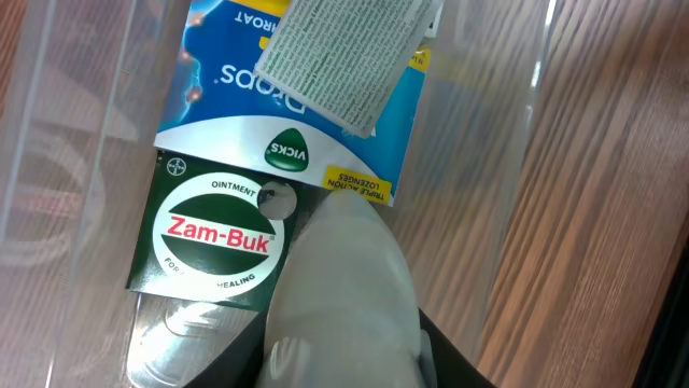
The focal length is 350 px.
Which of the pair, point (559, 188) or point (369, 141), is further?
point (559, 188)

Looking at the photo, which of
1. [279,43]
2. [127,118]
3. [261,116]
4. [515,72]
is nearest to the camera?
[279,43]

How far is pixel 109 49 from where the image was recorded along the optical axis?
6.60 inches

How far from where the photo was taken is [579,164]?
0.764 ft

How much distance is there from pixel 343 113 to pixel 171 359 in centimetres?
15.8

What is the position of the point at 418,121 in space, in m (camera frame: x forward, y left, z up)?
(0.205, -0.042, 0.043)

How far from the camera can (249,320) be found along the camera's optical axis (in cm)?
19.1

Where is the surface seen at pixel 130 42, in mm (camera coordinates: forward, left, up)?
(169, 105, 75)

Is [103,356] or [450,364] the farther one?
[103,356]

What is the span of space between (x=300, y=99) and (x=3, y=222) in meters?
0.156

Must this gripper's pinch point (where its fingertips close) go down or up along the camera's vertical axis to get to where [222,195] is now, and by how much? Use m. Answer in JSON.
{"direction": "up", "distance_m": 0.033}

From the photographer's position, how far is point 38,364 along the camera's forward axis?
0.560ft

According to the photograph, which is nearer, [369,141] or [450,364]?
[450,364]

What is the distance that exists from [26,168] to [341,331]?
181mm

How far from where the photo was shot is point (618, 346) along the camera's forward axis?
0.252 metres

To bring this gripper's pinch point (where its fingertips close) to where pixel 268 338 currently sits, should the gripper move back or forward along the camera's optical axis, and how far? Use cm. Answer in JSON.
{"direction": "back", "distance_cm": 2.1}

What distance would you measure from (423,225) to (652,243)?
183 millimetres

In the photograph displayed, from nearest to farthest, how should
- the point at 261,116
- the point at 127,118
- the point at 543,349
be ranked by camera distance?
the point at 261,116 < the point at 127,118 < the point at 543,349

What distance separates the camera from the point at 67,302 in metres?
0.171

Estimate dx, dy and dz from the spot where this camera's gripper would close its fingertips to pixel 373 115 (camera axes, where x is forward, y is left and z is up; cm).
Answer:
(4.3, -1.2, 6.5)

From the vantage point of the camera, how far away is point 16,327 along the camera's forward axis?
6.59 inches

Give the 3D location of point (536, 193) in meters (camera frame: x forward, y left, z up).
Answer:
(0.227, -0.124, 0.001)

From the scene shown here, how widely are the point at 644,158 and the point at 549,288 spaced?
11.5 centimetres

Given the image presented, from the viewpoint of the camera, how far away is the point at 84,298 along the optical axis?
0.173 m

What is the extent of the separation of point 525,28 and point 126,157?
0.792 feet

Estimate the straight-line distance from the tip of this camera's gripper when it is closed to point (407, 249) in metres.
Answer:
0.120

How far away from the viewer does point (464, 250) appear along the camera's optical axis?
21.8cm
